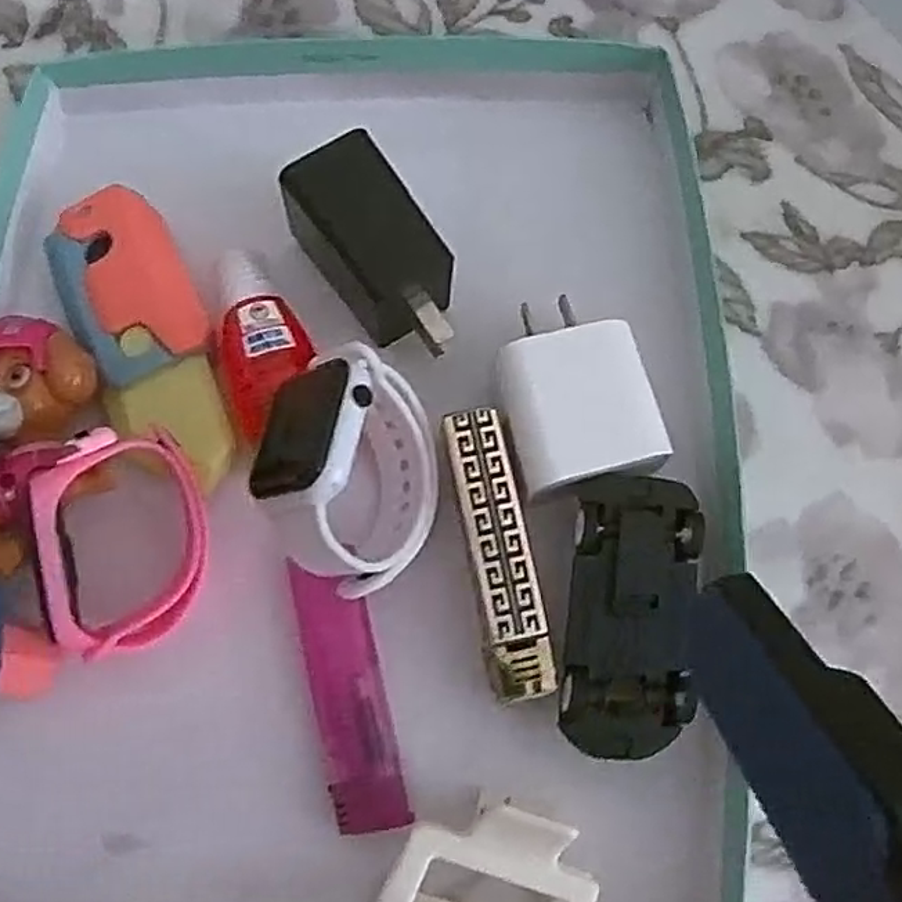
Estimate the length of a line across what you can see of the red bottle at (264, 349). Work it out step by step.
Physical span ~ 2.8 cm
Endpoints: (217, 349), (313, 349)
Span in pixels = 313 - 217 = 96 px
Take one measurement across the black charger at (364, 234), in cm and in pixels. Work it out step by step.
Physical span ~ 6.9 cm
Endpoints: (308, 153), (443, 347)
Span in pixels = sqrt((443 - 308)**2 + (347 - 153)**2) = 236 px
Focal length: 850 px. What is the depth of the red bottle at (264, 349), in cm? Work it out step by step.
Depth = focal length * physical span / span in pixels = 850 * 2.8 / 96 = 24.8 cm
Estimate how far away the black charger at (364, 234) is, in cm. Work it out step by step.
Depth = focal length * physical span / span in pixels = 850 * 6.9 / 236 = 24.9 cm
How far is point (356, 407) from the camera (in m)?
0.208
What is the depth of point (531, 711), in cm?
21.3
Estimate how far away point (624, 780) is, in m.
0.201
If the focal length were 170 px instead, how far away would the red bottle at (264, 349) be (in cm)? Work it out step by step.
Depth = focal length * physical span / span in pixels = 170 * 2.8 / 96 = 5.0 cm
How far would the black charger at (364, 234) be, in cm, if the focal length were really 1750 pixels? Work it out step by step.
Depth = focal length * physical span / span in pixels = 1750 * 6.9 / 236 = 51.2 cm
